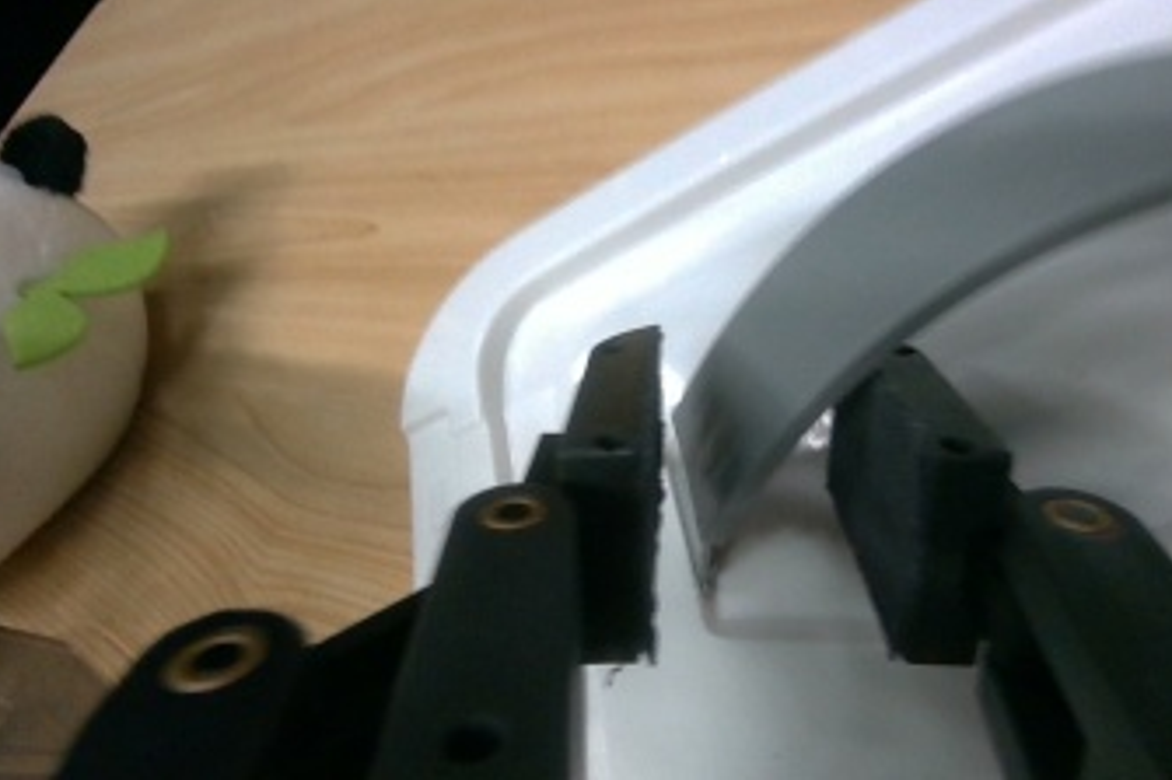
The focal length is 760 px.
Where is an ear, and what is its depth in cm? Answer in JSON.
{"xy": [43, 148], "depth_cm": 22.1}
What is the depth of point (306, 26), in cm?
32.0
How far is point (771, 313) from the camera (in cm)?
10.1
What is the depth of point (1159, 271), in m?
0.117
